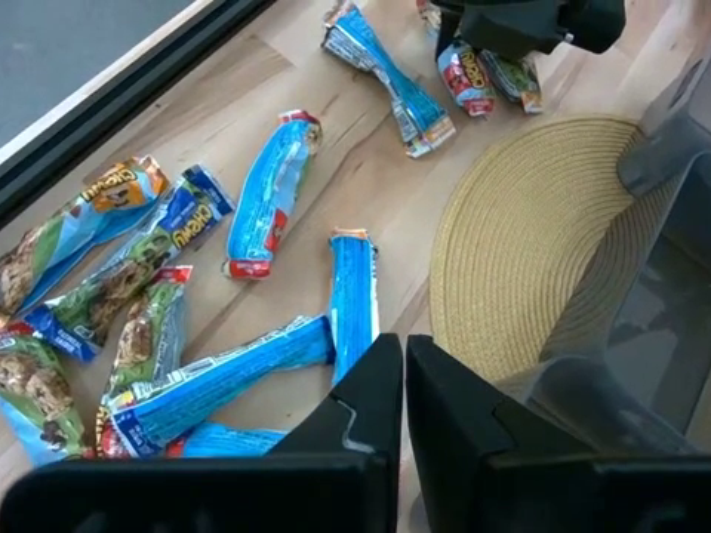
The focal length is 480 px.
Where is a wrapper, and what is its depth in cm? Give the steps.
Location: (2, 289)
Endpoints: (48, 220), (78, 262)
Span in pixels = √((78 − 48)² + (262 − 220)²) = 52 px
Real span ≈ 2.9 cm
Distance = focal length × real span / span in pixels = 480 × 2.9 / 52 = 26.8 cm
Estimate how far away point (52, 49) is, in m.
1.226
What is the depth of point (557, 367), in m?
0.271
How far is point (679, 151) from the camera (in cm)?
34.3
